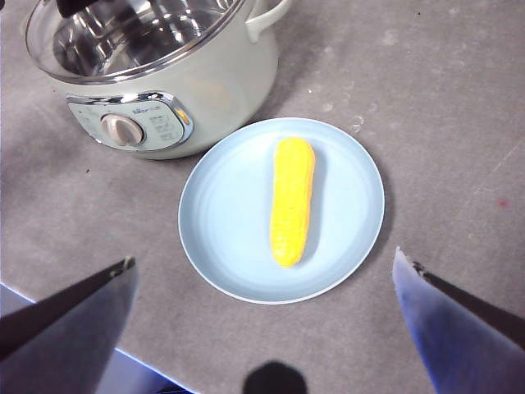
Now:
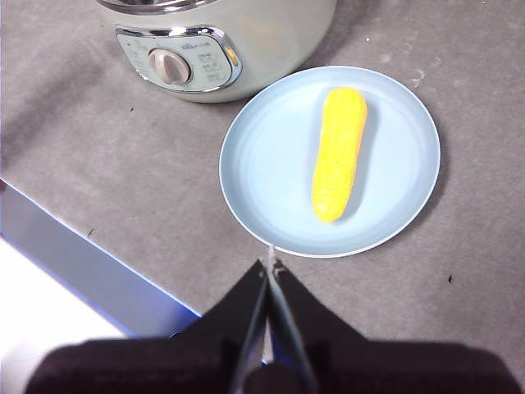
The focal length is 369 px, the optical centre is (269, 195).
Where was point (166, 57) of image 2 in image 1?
[118, 122]
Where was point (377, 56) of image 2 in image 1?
[320, 106]
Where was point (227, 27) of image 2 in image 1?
[175, 91]
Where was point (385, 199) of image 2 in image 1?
[340, 238]
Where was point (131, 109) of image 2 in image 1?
[87, 171]
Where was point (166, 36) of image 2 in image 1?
[117, 103]
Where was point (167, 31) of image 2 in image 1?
[119, 98]
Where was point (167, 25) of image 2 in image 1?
[119, 92]
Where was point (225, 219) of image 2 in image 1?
[187, 273]
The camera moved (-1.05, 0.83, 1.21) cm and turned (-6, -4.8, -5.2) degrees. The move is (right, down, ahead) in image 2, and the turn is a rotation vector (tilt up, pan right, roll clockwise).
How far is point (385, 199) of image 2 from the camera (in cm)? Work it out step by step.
Match in image 1: (340, 238)
Lens distortion: small
Corrected for the turn = (340, 238) rotated by (6, 4.8, 5.2) degrees = (369, 207)
Shift in x = 369 - 385 = -16 px
Pixels from centre = 369 - 269 = 100 px
Depth = (focal length * move right - pixels from centre * move ahead) / shift = (369 * (-1.05) - 100 * 1.21) / (-16) = (-387.45 - 121) / (-16) = -508.45 / (-16) = 31.8 cm
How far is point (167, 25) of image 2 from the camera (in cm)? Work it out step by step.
Match in image 1: (119, 92)
Lens distortion: small
Corrected for the turn = (119, 92) rotated by (6, 4.8, 5.2) degrees = (161, 41)
Shift in y = 41 - 25 = 16 px
Pixels from centre = 41 - 195 = -154 px
Depth = (focal length * move down - pixels from centre * move ahead) / shift = (369 * 0.83 - (-154) * 1.21) / 16 = (306.27 - (-186.34)) / 16 = 492.61 / 16 = 30.8 cm
